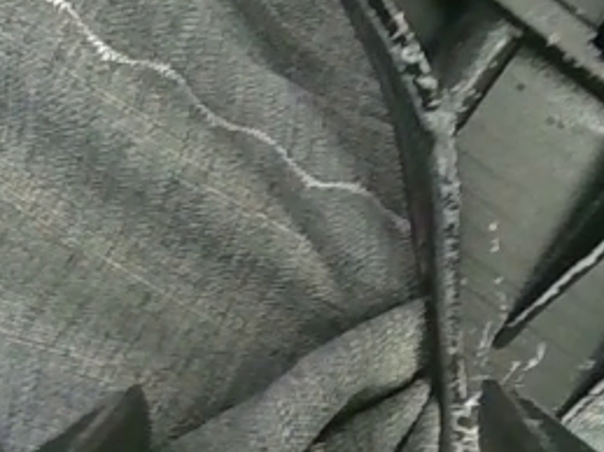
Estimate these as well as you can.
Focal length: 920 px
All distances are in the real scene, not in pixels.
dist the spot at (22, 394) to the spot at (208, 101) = 6.6cm
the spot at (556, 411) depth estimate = 17.1cm
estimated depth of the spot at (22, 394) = 16.2cm
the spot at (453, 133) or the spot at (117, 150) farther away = the spot at (117, 150)
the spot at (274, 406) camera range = 14.9cm
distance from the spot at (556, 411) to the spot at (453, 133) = 6.2cm
